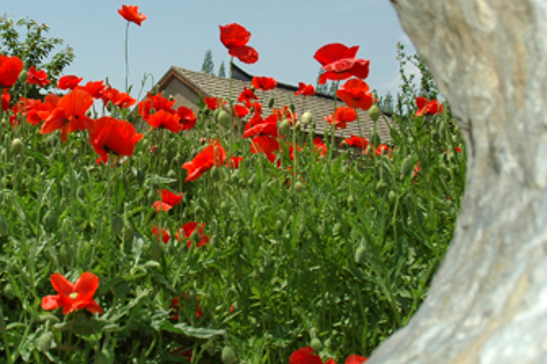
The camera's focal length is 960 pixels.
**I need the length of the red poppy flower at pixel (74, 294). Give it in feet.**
0.2 feet

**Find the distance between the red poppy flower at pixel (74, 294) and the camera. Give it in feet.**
4.2 feet

